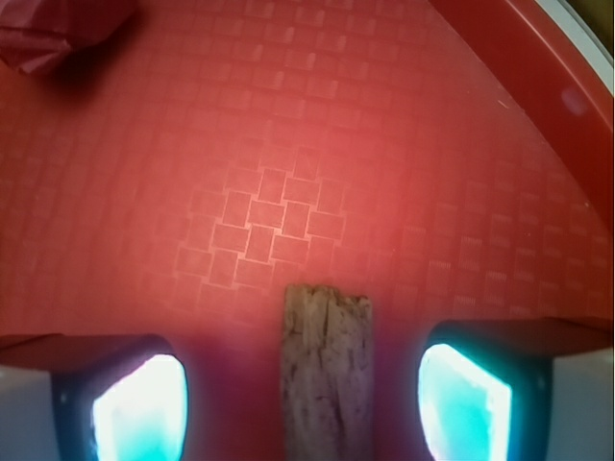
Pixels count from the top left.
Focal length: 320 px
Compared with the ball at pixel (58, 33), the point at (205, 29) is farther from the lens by 2.3 cm.
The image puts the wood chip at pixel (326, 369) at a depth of 7.6 cm.
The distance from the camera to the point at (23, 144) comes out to 9.4 cm.
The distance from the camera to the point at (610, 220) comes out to 9.0 cm.
